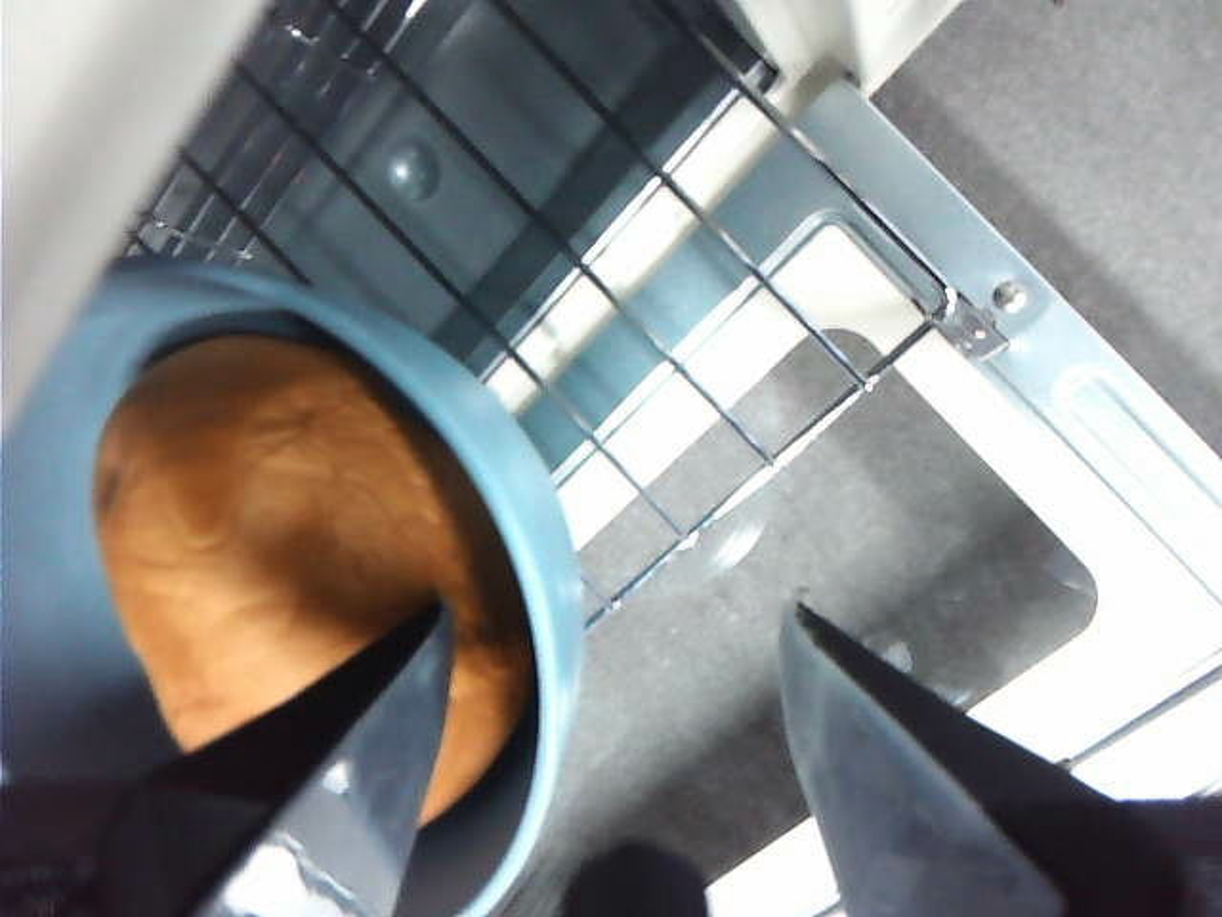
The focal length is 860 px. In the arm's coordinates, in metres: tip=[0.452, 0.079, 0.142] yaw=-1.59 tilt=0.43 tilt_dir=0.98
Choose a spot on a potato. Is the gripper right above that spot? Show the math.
Potato: at (289, 537)
Spot straight below the gripper: (625, 622)
Offset right in the picture ≈ -0.047 m
Offset up in the picture ≈ 0.012 m
Picture right, in the arm's axes = (cos(yaw), sin(yaw)) = (cos(-1.59), sin(-1.59)) = (-0.019, -1.000)
Picture up, in the arm's axes = (-sin(yaw), cos(yaw)) = (1.000, -0.019)
Move = offset right · picture right + offset up · picture up = -0.047 · (-0.019, -1.000) + 0.012 · (1.000, -0.019) = (0.013, 0.047) m
Goal = tip + move = (0.452, 0.079) + (0.013, 0.047) = (0.465, 0.126) m
Distance to move = √(0.013² + 0.047²) = 0.049 m
Lined up (within 0.02 m)? 0.049 ≥ 0.02, so no
